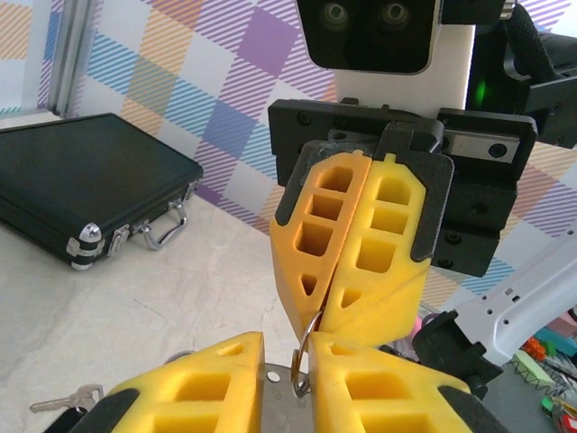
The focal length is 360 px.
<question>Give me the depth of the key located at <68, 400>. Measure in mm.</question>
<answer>I'd say 296 millimeters.</answer>
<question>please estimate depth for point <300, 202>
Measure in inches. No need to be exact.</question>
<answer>5 inches.</answer>
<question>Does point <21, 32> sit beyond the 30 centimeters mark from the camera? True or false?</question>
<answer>True</answer>
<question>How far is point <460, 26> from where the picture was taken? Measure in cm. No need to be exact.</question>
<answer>Approximately 11 centimeters.</answer>
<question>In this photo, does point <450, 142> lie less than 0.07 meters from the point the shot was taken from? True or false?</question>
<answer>False</answer>
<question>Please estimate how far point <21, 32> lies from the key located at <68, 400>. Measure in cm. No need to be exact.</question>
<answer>I'd say 60 centimeters.</answer>
